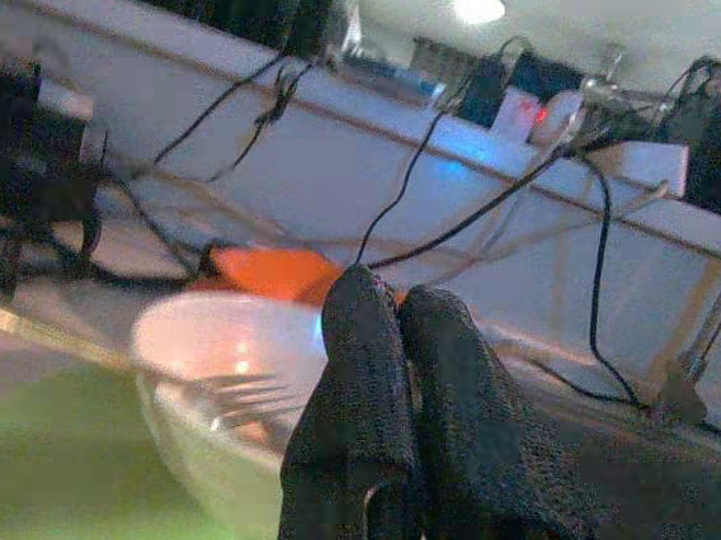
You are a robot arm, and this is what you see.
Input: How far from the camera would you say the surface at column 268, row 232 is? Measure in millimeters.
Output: I'd estimate 565 millimeters.
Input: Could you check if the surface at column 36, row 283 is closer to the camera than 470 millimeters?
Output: yes
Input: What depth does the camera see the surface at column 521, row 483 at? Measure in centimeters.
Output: Its depth is about 5.7 centimeters.
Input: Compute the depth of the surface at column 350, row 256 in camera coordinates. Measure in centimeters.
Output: 56.3 centimeters, roughly.
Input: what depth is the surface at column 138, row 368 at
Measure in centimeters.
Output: Depth: 15.9 centimeters.
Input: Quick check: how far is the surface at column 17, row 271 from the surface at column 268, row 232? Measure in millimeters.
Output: Close to 268 millimeters.
